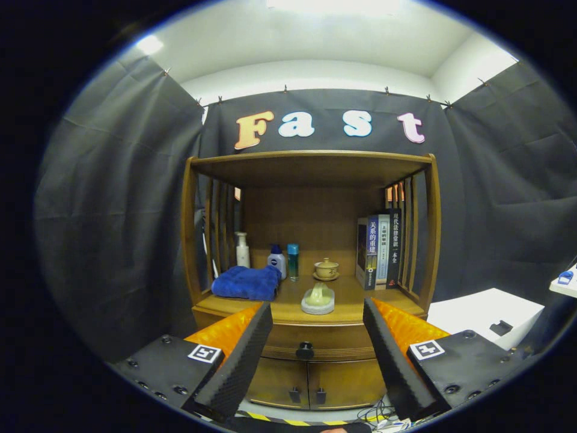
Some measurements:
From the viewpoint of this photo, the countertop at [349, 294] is 490mm away.
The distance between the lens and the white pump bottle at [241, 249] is 669mm.
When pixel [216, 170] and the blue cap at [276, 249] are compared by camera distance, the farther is the blue cap at [276, 249].
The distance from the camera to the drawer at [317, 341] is 334mm.
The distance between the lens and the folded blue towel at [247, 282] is 469mm.
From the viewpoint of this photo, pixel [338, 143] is 1127mm away.
